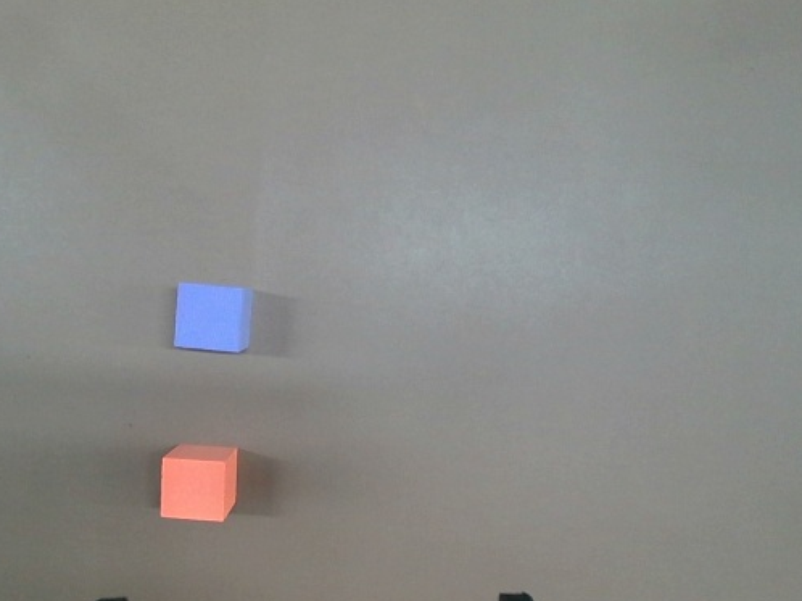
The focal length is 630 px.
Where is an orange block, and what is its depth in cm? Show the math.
Location: (198, 484)
Edge pixels: (160, 483), (237, 483)
Size in pixels = 237 - 160 = 77 px
Physical size ≈ 7.5 cm
Depth = focal length * physical size / size in pixels = 630 * 7.5 / 77 = 61.4 cm
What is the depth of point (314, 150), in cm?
61.4
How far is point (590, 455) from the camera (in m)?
0.649
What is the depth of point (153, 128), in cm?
61.4
